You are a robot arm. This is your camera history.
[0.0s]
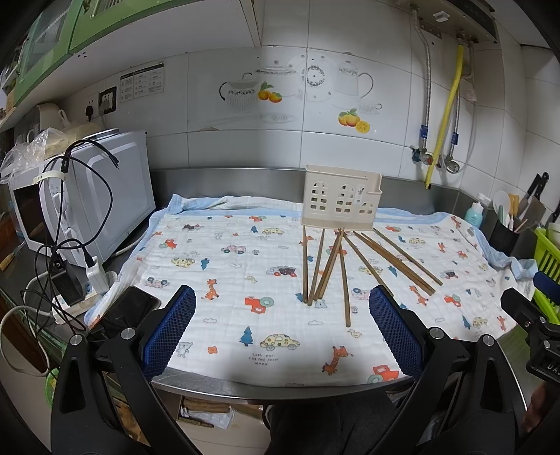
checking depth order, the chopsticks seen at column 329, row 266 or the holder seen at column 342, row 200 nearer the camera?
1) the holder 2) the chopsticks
2)
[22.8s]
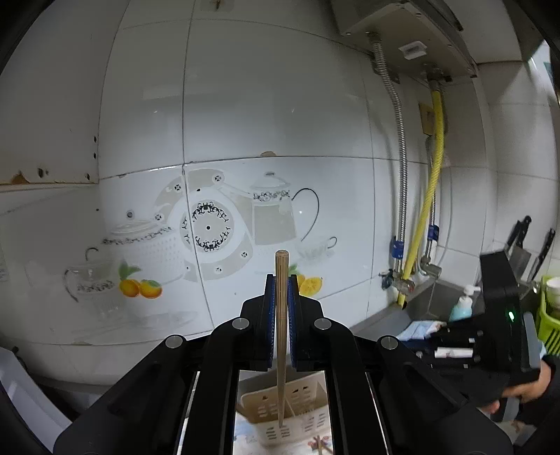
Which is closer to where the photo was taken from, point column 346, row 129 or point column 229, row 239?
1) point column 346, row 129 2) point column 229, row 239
2)
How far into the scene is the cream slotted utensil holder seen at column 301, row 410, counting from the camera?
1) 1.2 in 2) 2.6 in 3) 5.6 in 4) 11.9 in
4)
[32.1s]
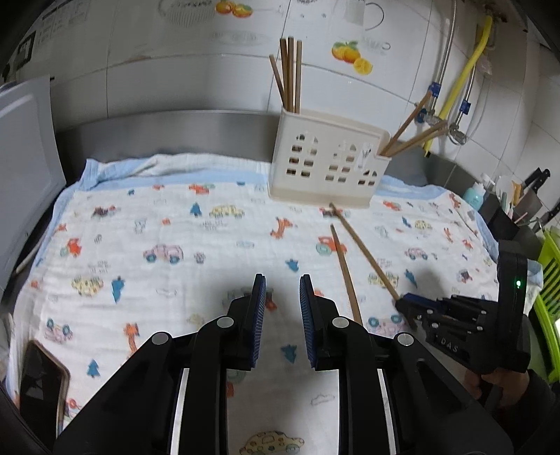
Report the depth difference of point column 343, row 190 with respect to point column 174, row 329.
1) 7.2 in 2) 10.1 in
1)
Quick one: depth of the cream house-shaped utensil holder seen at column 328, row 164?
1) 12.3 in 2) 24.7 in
1)
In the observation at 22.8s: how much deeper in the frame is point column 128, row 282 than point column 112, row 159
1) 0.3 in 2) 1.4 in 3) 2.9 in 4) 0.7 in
2)
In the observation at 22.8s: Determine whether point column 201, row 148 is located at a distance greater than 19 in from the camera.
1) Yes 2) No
2)
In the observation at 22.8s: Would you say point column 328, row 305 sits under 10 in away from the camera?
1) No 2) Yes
1)
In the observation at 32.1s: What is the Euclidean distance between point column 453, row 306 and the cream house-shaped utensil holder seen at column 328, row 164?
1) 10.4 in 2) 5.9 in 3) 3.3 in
1)
